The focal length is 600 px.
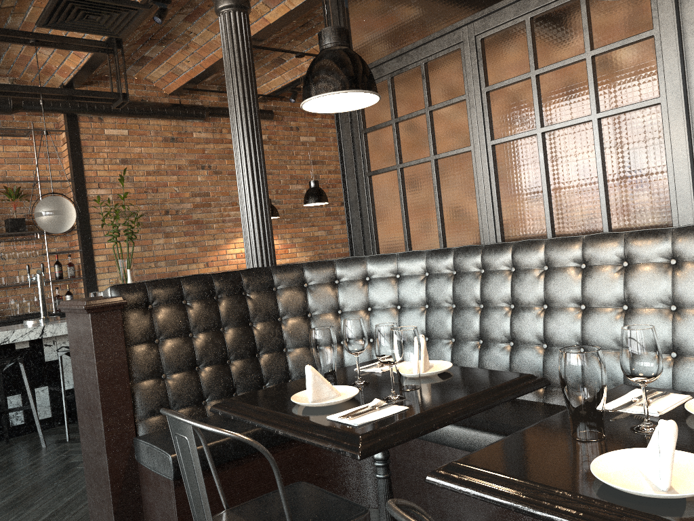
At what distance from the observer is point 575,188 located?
305 cm

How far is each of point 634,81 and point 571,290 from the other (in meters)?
1.04

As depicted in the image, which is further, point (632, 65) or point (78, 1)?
point (78, 1)

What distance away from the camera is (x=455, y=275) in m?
3.13

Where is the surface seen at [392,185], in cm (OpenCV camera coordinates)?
(31, -51, 408)

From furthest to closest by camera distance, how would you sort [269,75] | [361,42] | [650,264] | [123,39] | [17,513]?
[269,75] > [123,39] > [361,42] > [17,513] > [650,264]

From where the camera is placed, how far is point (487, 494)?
1.23 metres

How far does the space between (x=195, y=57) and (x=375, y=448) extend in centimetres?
614

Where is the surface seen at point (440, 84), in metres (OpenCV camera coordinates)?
(0.57, -1.07, 3.67)

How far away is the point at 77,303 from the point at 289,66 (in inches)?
214

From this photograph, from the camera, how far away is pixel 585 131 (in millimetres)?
2974

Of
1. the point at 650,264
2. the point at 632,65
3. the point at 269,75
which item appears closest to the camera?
the point at 650,264

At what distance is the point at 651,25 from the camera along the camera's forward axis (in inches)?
106

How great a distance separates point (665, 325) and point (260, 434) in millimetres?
1727

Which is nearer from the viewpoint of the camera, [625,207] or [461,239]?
[625,207]

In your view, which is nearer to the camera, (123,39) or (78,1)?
(78,1)

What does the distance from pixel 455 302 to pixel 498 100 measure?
3.85 feet

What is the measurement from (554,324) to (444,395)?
927 millimetres

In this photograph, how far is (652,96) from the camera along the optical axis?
271cm

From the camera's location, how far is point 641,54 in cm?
273

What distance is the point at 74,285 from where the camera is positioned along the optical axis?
7333 mm

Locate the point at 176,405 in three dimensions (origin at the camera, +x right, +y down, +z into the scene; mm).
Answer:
(-833, 707, 2938)

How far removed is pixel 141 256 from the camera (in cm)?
745
